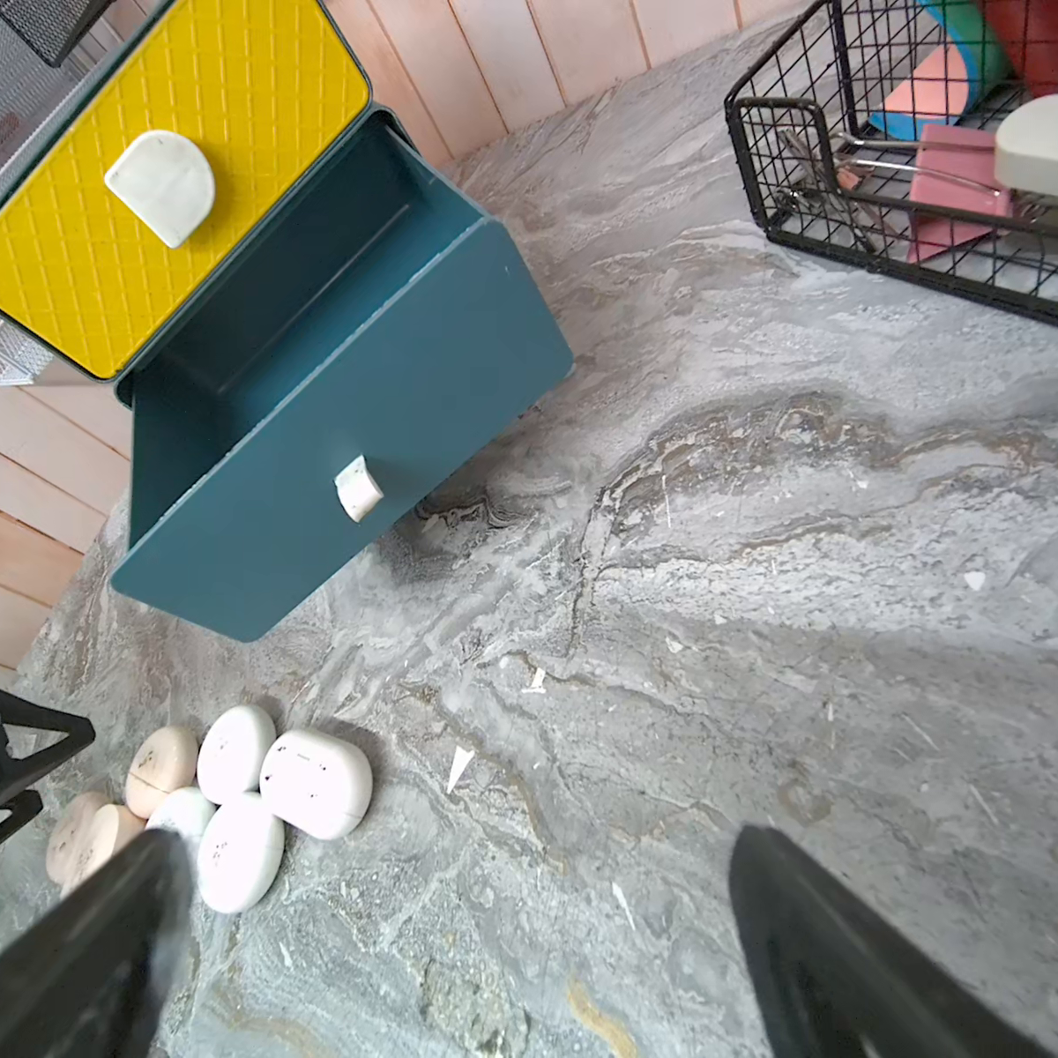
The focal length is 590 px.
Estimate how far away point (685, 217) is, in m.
0.349
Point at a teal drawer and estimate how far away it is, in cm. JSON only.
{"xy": [371, 339], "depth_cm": 19.5}
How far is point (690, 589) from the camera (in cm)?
24.1
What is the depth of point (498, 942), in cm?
22.0
